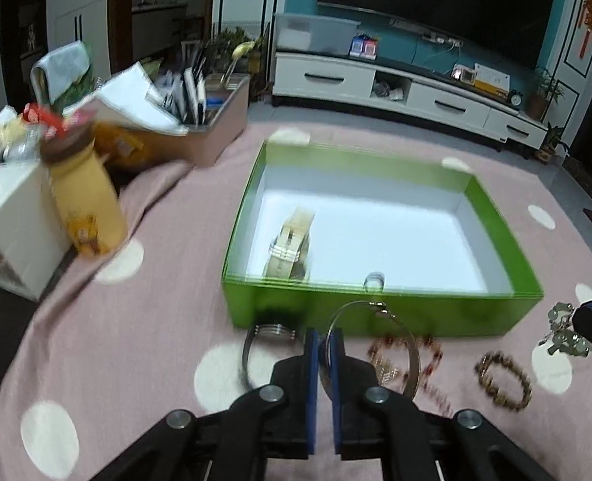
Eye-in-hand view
**Estimate depth: the pale watch at pixel x=291, y=248. In cm, please. Just the number.**
23.6

**What's the distance from my viewpoint to the green box at pixel x=371, y=309, in cm? Just the number.**
20.9

**Now find how far the black watch at pixel x=269, y=333 is from the pink dotted cloth at pixel x=128, y=340. In cm, please. Just the number.**
12.9

**Which of point x=189, y=78 and the yellow bear bottle at pixel x=87, y=204 is at the front, depth-wise?**
yellow bear bottle at pixel x=87, y=204

